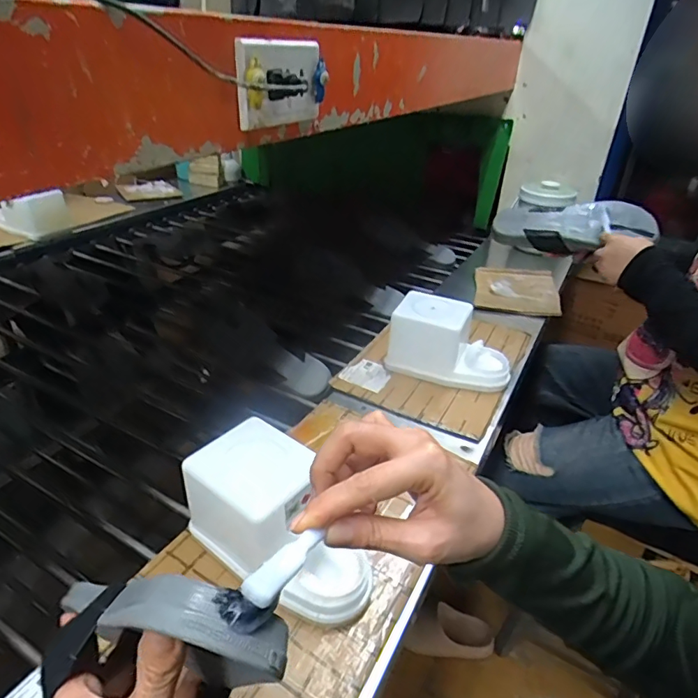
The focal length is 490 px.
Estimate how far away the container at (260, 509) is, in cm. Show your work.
Endpoints: (237, 425), (339, 626)
Real size ≈ 21.5 cm
Size in the image = √((339 - 237)² + (626 - 425)²) = 225 px
Depth = focal length × real size / size in the image = 490 × 21.5 / 225 = 46.8 cm
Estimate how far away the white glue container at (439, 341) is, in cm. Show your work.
Endpoints: (388, 334), (509, 363)
Real size ≈ 19.7 cm
Size in the image = √((509 - 388)² + (363 - 334)²) = 124 px
Depth = focal length × real size / size in the image = 490 × 19.7 / 124 = 77.8 cm
